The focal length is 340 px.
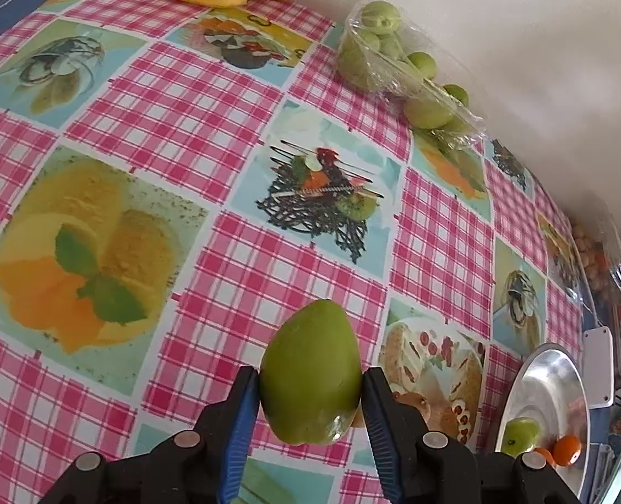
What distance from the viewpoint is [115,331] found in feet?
0.479

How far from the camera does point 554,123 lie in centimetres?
37.6

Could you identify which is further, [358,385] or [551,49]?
[551,49]

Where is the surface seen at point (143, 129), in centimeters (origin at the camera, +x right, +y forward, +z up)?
(-10.9, 19.3, 8.3)

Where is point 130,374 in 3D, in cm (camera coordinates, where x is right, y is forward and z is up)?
(-8.9, 14.1, -5.9)

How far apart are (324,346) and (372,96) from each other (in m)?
0.292

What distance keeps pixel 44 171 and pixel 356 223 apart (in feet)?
0.699

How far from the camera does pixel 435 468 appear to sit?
6.4cm

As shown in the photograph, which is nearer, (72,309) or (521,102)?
(72,309)

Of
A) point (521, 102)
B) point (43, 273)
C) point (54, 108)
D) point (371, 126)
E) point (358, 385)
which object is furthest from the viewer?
point (521, 102)

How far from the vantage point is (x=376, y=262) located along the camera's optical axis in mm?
234

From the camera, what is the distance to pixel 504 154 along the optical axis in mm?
418

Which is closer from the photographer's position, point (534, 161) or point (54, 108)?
point (54, 108)

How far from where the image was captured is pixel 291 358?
10.6 centimetres

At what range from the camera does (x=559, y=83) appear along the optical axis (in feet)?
1.071

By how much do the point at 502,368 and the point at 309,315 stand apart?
0.241 metres

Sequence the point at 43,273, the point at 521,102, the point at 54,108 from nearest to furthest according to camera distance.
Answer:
the point at 43,273 → the point at 54,108 → the point at 521,102

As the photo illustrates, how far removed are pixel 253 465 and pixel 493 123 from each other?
1.634ft

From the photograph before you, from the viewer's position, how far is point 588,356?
1.145ft

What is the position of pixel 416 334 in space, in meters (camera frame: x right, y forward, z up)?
(0.075, 0.226, -0.057)

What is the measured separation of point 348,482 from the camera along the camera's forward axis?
166 mm

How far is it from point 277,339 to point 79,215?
0.448 ft

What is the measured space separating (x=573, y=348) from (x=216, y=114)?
49.5cm
